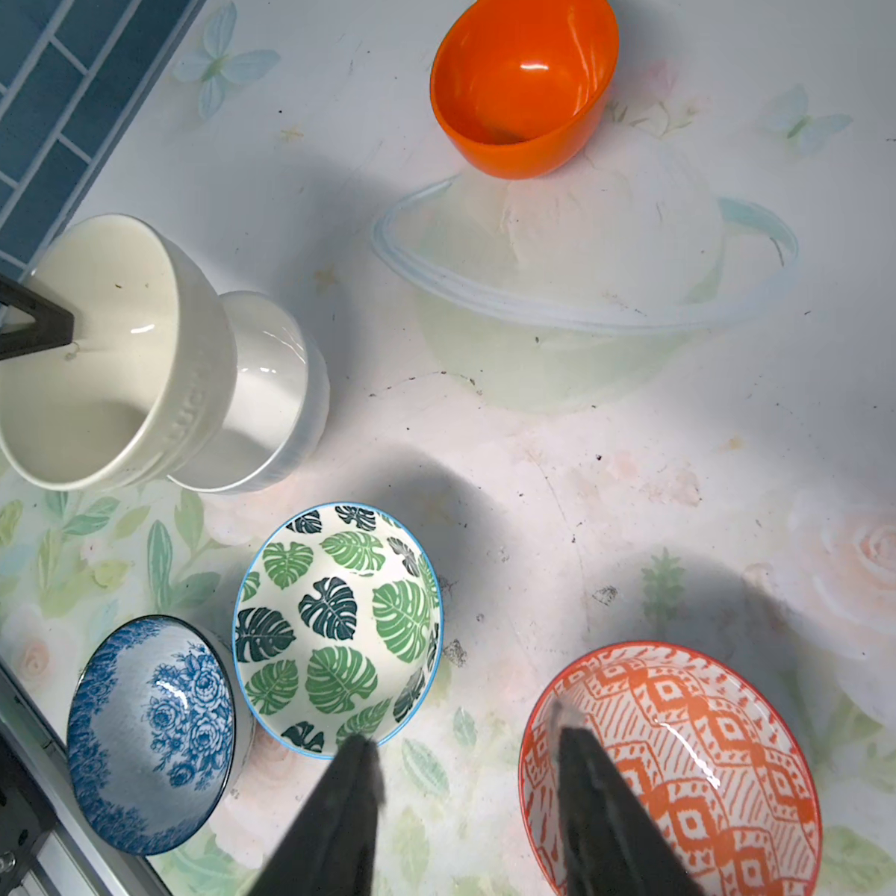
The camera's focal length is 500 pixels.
Left or right of the gripper: the leaf-print bowl at x=340, y=602? Answer in a sentence. Compared with the jaws, the leaf-print bowl at x=340, y=602 is off to the left.
Would the gripper have to move left or right to meet the orange-red patterned bowl at x=703, y=751? Answer in a sentence. The side of the gripper that the orange-red patterned bowl at x=703, y=751 is on is the right.
Figure out if the end effector must move up or down in its own image frame to point at the orange-red patterned bowl at x=703, y=751. Answer in a sentence. Pointing the TCP at the orange-red patterned bowl at x=703, y=751 means moving it in the image down.
Say how far the tool tip is from the white bowl at x=106, y=408. Answer in a sentence. The white bowl at x=106, y=408 sits 24.8 cm from the gripper's fingertips.
Tell me how much farther the gripper must advance to line up with the orange-red patterned bowl at x=703, y=751. Answer in a sentence. Projected onto the approach axis, the distance from the fingertips to the orange-red patterned bowl at x=703, y=751 comes to 10.0 cm.
